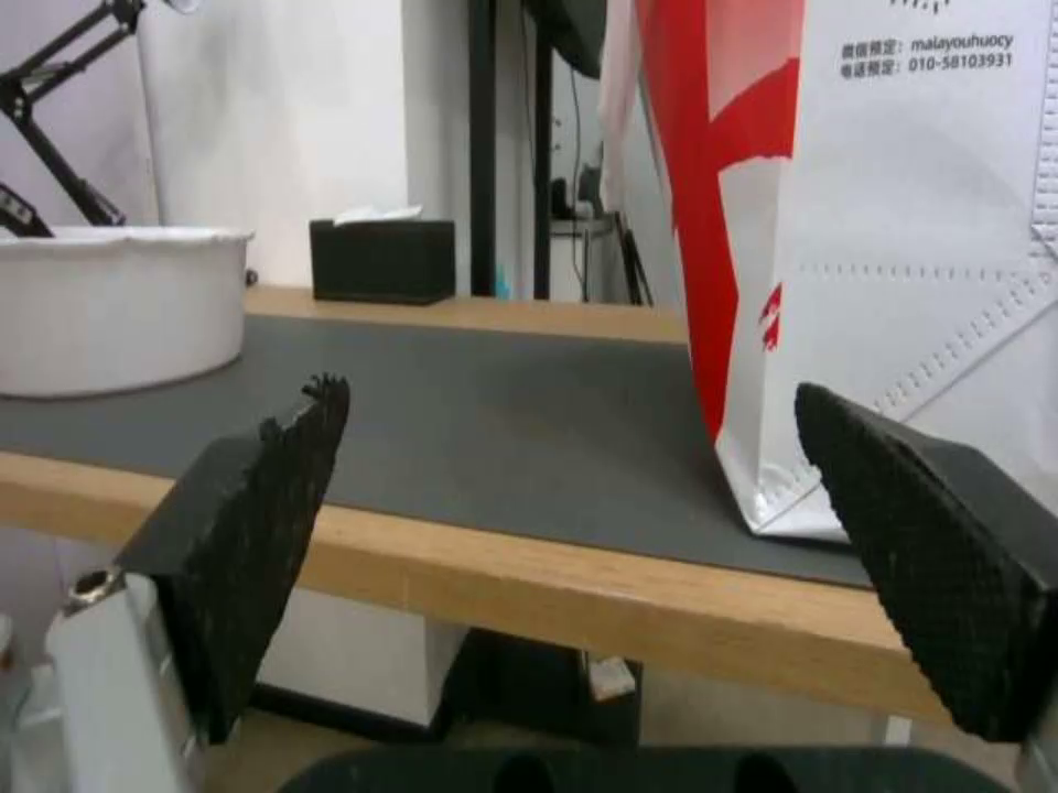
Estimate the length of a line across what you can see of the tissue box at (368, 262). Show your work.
Real size ≈ 22.5 cm
Edge pixels: (312, 262), (454, 262)
Size in the image = 454 - 312 = 142 px
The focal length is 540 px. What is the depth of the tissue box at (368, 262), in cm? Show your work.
Depth = focal length · real size / size in the image = 540 · 22.5 / 142 = 85.6 cm
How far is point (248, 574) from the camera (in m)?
0.084
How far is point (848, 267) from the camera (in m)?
0.241
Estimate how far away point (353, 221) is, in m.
0.822
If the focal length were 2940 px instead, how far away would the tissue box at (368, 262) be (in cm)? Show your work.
Depth = focal length · real size / size in the image = 2940 · 22.5 / 142 = 465.8 cm
